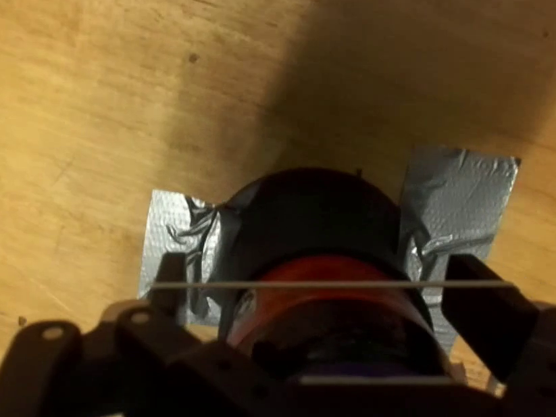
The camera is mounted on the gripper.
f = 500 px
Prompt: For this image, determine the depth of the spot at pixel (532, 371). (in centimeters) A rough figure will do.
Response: 10 centimeters

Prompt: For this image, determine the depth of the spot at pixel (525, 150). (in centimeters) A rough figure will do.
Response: 23 centimeters

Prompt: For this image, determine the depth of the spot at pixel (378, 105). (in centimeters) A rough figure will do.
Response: 23 centimeters

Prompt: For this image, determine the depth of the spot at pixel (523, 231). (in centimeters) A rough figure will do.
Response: 25 centimeters

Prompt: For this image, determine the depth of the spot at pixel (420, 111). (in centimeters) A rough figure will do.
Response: 23 centimeters

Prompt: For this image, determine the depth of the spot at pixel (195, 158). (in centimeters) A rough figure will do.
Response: 23 centimeters

